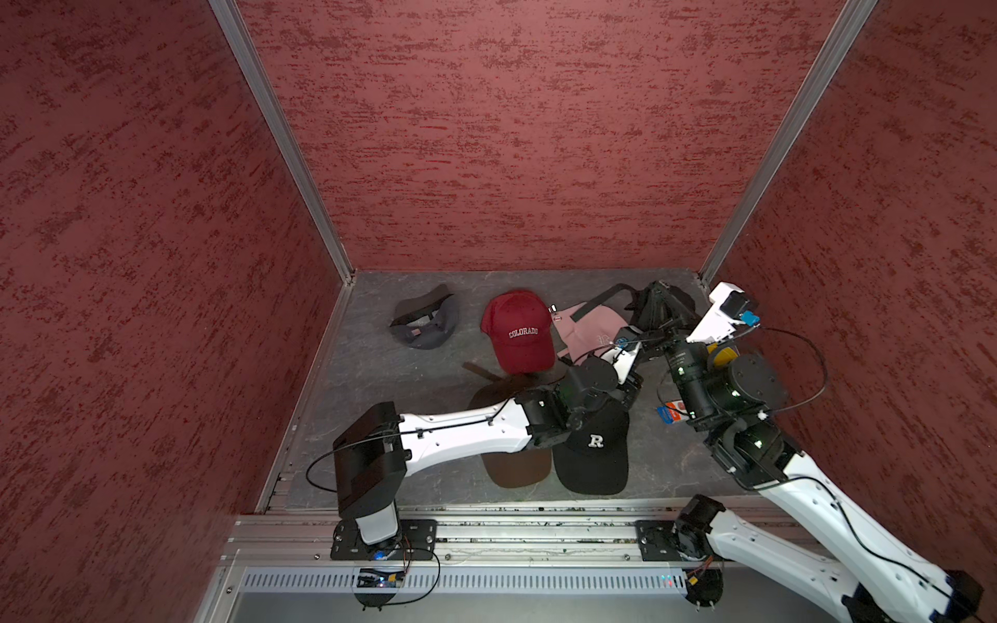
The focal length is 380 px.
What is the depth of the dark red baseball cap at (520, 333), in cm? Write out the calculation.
Physical span ≈ 19.0 cm
Endpoints: (486, 333), (553, 333)
Apparent span = 553 - 486 = 67 px
Distance from the camera = focal length · physical span / apparent span = 380 · 19.0 / 67 = 107.8 cm
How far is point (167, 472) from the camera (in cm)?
61.8
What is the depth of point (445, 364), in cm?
101.7
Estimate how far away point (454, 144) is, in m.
0.926
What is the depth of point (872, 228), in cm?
70.2
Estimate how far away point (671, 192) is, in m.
1.035
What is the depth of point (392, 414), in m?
0.462
